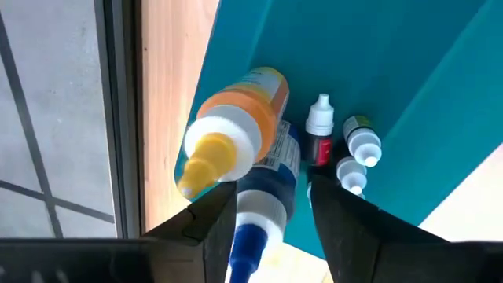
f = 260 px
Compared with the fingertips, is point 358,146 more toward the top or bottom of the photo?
top

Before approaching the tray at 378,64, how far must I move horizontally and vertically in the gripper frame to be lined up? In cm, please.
right by 6.6 centimetres, up by 4.9 centimetres

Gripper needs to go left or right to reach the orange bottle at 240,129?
left

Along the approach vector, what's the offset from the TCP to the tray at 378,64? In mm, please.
67 millimetres

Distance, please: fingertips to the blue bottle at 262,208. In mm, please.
11 millimetres

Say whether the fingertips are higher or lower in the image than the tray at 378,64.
lower

